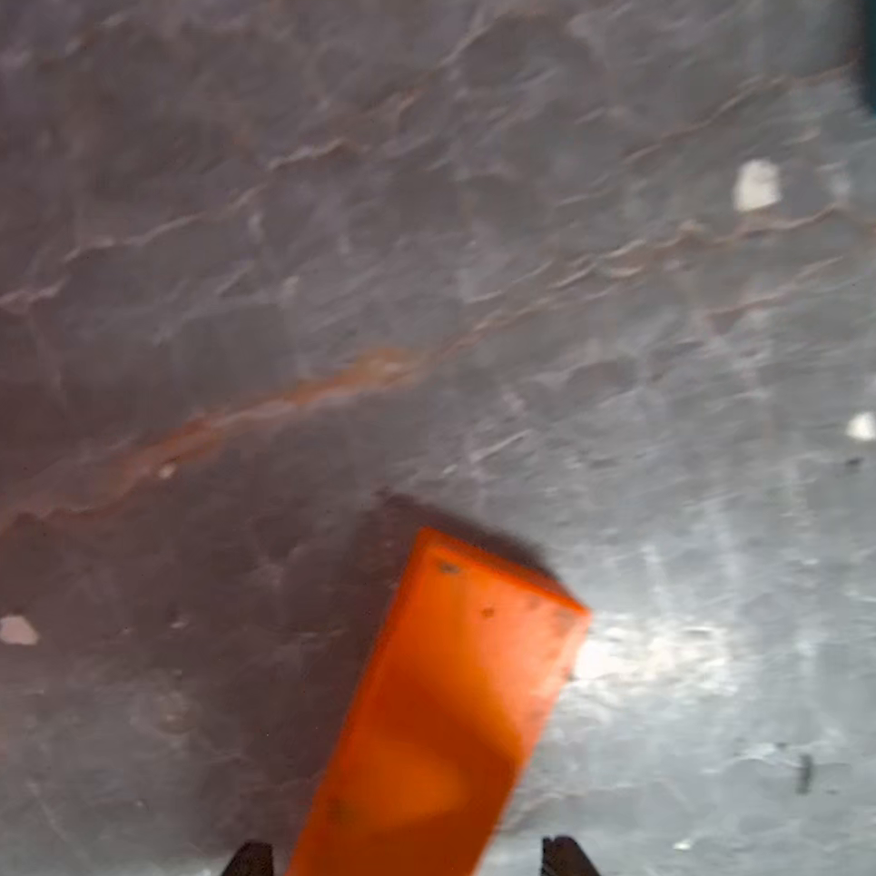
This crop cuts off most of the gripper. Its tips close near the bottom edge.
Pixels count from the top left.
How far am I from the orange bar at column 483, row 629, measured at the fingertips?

3.7 cm, roughly.

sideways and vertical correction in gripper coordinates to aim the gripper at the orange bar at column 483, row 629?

The gripper should go 1.2 cm right and 3.1 cm up.

